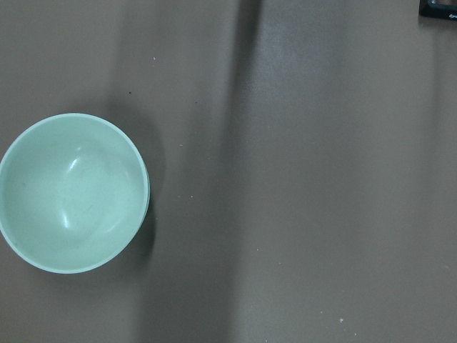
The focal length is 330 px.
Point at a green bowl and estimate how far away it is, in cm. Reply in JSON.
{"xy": [72, 192], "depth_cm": 34.0}
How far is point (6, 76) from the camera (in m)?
0.35
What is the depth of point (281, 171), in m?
0.33
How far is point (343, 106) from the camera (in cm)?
33.0
